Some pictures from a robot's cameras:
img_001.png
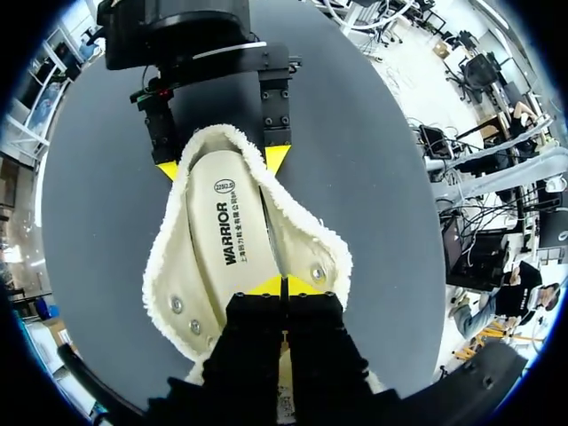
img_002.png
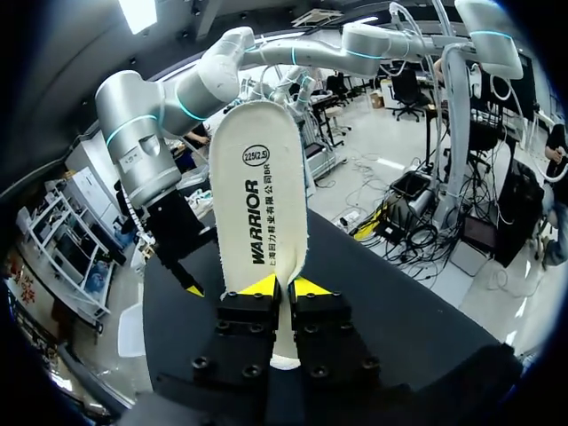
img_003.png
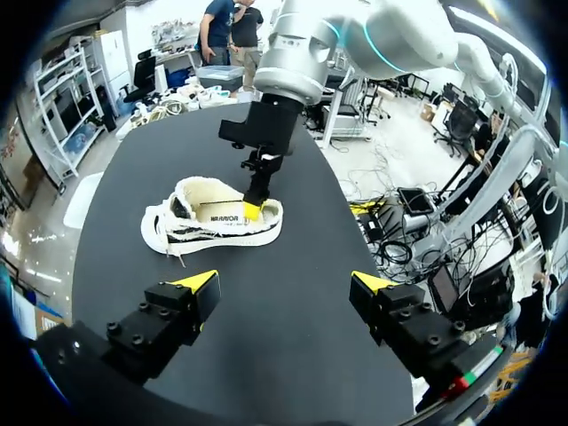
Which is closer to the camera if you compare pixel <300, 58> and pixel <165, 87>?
Pixel <300, 58>.
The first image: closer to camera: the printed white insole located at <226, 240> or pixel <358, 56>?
The printed white insole located at <226, 240>.
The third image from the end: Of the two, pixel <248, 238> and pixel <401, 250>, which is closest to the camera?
Pixel <248, 238>.
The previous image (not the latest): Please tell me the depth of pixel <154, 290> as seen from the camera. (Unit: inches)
20.3 inches.
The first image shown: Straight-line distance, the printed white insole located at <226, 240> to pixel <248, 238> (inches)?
0.7 inches.
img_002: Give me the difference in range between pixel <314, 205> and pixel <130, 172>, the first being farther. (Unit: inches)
62.1 inches.
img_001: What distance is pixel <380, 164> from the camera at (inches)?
7.8 inches.
